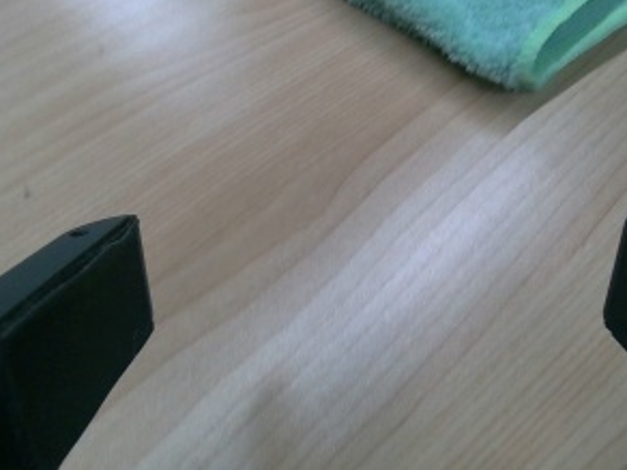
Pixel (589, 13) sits 16.9 cm from the camera.
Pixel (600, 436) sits 11.9 cm from the camera.
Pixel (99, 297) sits 7.6 cm from the camera.
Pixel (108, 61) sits 21.8 cm from the camera.
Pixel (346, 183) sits 16.9 cm from the camera.
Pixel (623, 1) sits 17.2 cm from the camera.
